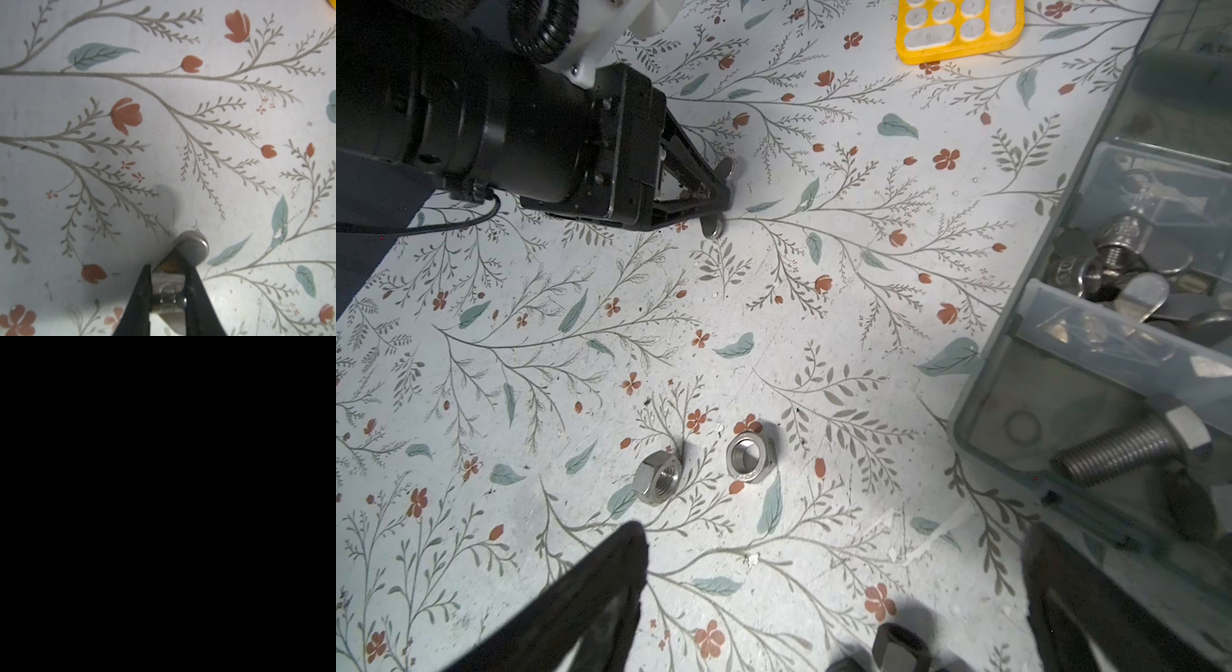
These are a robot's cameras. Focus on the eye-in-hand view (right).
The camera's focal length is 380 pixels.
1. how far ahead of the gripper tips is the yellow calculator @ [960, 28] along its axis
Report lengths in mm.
260
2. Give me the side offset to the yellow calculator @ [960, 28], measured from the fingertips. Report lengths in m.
0.091 right
